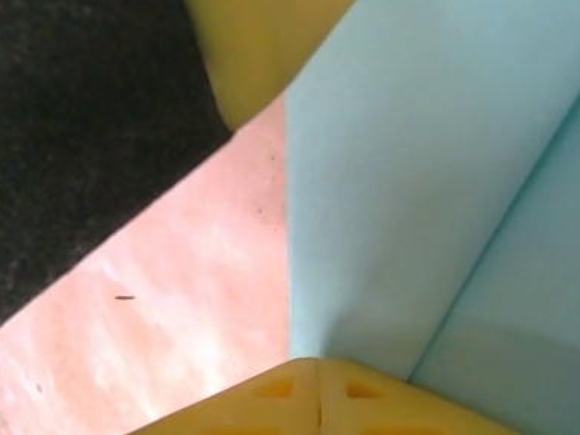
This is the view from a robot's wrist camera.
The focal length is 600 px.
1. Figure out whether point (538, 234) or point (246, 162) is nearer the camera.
point (538, 234)
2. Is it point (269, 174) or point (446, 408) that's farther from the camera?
point (269, 174)
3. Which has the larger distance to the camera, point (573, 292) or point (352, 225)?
point (352, 225)
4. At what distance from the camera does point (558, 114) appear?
0.060 m
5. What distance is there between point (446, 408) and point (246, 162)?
0.049 m
